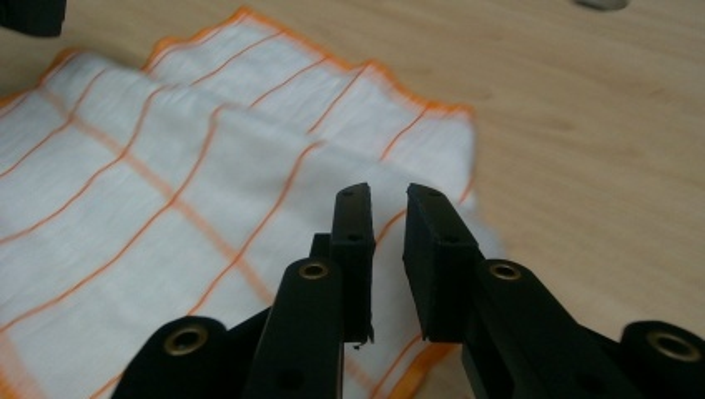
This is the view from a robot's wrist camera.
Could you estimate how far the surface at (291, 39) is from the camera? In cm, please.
26 centimeters
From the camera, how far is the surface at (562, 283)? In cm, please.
16 centimeters
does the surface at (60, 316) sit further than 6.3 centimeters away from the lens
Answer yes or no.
Yes
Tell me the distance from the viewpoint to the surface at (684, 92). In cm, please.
23 centimeters
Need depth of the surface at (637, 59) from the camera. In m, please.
0.25 meters
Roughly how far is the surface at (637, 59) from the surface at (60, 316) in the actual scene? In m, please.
0.36 meters
